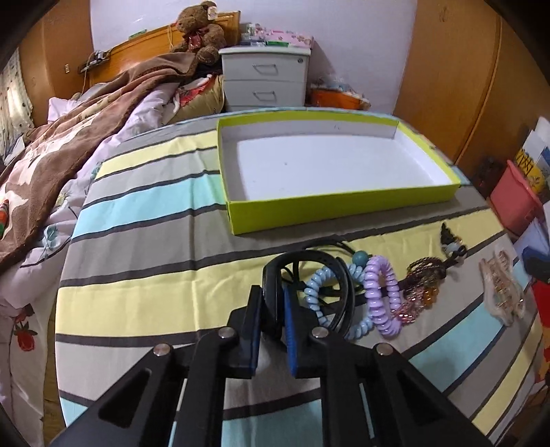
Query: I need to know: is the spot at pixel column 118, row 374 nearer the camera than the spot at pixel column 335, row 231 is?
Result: Yes.
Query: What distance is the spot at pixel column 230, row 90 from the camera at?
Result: Looks like 82 cm.
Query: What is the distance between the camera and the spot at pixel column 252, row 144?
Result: I'd say 24 cm.
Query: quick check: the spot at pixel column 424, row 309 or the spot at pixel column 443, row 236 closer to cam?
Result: The spot at pixel column 424, row 309 sits closer.
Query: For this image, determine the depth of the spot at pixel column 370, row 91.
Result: The spot at pixel column 370, row 91 sits about 104 cm away.
